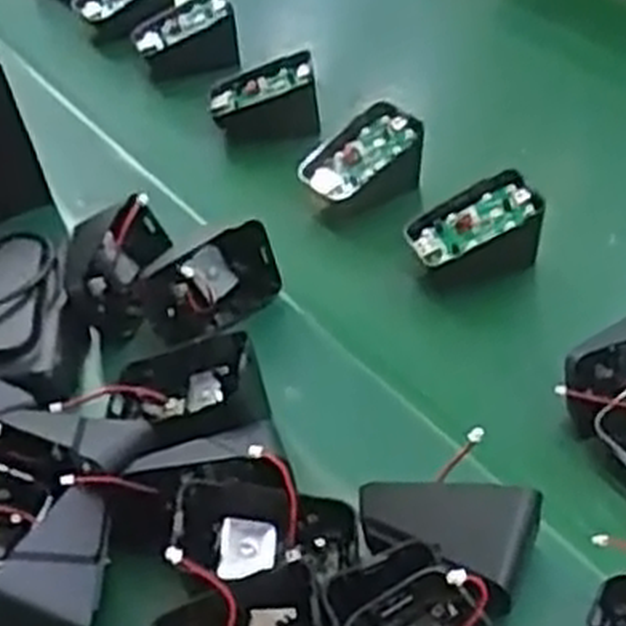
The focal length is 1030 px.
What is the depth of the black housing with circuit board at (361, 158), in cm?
58.7
